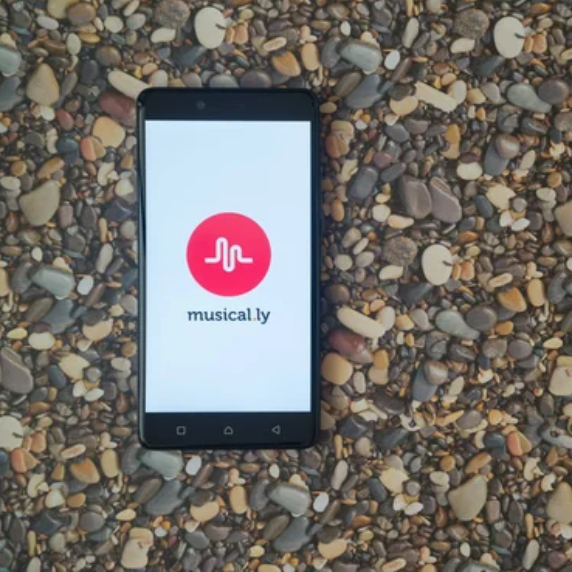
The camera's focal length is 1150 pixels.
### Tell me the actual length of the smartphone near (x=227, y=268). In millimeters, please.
150 mm

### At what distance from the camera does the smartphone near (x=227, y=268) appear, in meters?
0.489 m

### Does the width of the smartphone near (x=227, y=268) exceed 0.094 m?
no

